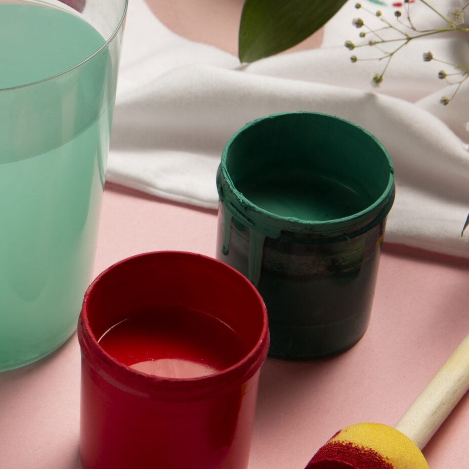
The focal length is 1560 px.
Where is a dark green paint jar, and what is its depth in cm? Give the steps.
Location: (307, 226)
Edge pixels: (294, 113), (320, 356)
Apparent span = √((320 - 294)² + (356 - 113)²) = 244 px
True span ≈ 6.8 cm
Depth = focal length · true span / apparent span = 1560 · 6.8 / 244 = 43.5 cm
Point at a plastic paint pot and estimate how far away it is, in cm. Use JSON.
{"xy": [170, 380], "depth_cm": 37.6}
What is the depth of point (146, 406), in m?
0.383
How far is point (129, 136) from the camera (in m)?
0.515
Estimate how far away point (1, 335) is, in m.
0.438
